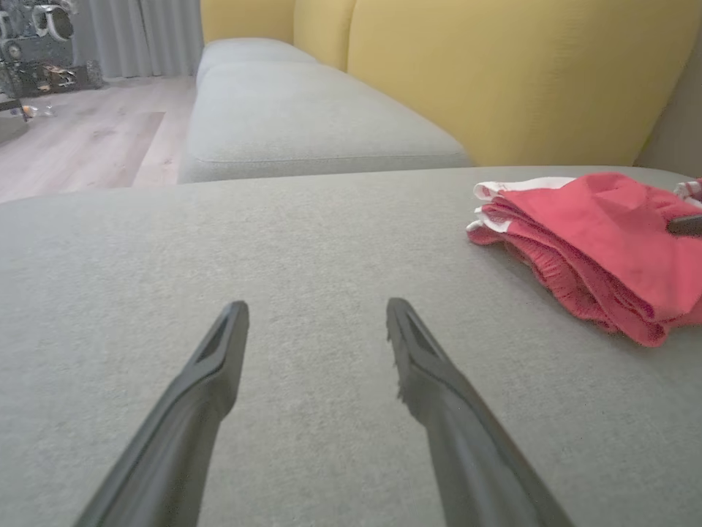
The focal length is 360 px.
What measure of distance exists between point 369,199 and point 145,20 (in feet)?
11.76

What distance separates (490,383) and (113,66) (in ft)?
12.69

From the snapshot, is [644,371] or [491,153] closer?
[644,371]

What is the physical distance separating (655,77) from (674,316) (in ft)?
2.11

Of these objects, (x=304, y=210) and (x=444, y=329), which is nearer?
(x=444, y=329)

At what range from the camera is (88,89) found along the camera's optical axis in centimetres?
248.0

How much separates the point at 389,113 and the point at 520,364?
72.0 cm

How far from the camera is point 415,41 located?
3.248ft

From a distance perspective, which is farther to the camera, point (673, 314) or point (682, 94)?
point (682, 94)

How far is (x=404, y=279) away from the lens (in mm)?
273

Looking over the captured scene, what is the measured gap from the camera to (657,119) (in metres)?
0.74

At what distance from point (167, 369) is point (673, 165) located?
3.038ft

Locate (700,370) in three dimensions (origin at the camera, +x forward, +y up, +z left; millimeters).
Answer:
(239, -69, -225)

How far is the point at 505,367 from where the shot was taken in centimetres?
22.0

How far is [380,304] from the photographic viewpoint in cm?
24.9

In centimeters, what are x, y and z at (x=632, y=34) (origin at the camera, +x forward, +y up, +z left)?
(60.4, 36.7, -44.9)

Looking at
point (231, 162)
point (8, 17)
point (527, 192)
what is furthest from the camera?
point (8, 17)

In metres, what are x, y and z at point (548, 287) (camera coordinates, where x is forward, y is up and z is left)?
(0.276, -0.018, -0.145)

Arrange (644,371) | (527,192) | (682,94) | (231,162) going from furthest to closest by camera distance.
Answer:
(682,94)
(231,162)
(527,192)
(644,371)

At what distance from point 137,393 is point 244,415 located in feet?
0.20

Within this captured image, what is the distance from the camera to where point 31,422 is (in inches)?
6.20

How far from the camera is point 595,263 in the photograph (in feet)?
0.86

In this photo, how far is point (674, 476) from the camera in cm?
18.6
